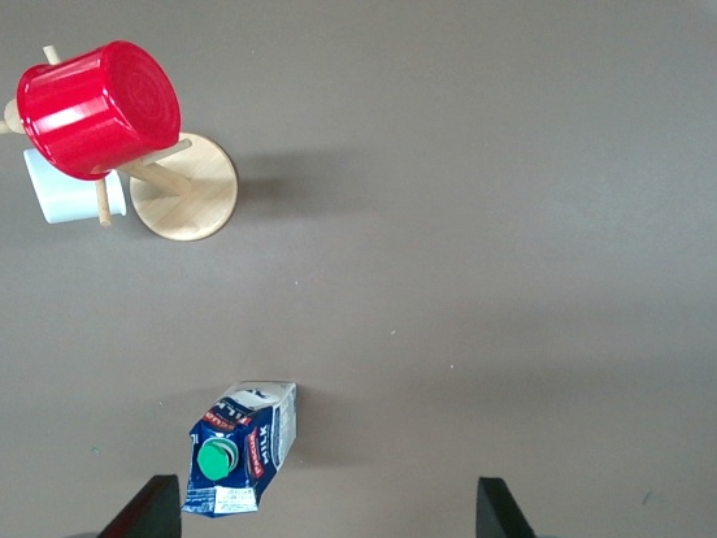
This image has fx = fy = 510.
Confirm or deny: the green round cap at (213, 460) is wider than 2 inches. Nope
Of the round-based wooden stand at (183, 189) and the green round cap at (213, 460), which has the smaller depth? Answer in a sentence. Of the round-based wooden stand at (183, 189) and the green round cap at (213, 460), the camera is closer to the green round cap.
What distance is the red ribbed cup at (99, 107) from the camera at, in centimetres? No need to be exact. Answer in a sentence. The range from the camera to the red ribbed cup at (99, 107) is 30 centimetres.
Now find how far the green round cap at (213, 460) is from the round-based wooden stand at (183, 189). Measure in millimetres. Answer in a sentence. The actual distance between the round-based wooden stand at (183, 189) and the green round cap at (213, 460) is close to 318 millimetres.
